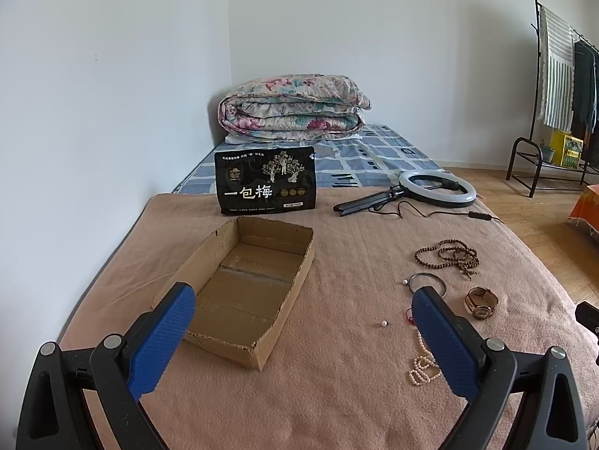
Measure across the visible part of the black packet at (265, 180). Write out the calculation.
Physical size ≈ 23.5 cm
Endpoints: (216, 183), (315, 178)
Size in the image = sqrt((315 - 216)^2 + (183 - 178)^2) = 99 px
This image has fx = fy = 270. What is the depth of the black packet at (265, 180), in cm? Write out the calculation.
Distance from the camera = focal length * physical size / size in the image = 270 * 23.5 / 99 = 64.1 cm
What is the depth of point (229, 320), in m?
0.354
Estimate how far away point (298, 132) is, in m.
1.264
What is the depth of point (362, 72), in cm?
153.5
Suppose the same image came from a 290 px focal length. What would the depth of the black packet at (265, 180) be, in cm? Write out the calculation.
Distance from the camera = focal length * physical size / size in the image = 290 * 23.5 / 99 = 68.8 cm
